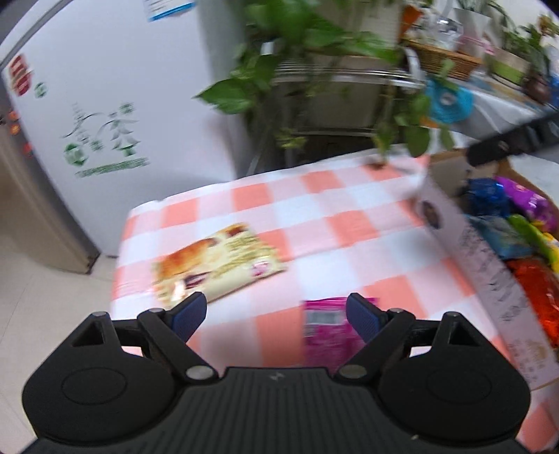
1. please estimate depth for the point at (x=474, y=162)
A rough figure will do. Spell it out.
fourteen centimetres
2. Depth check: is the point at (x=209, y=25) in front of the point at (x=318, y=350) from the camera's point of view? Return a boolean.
false
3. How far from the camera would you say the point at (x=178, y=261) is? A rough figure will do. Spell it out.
twenty-four centimetres
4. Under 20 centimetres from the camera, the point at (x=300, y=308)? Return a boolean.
false
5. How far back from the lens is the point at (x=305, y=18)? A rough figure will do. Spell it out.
nineteen centimetres
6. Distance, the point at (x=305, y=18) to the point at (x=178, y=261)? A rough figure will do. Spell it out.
twenty-seven centimetres
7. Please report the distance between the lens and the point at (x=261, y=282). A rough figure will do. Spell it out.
twenty-six centimetres
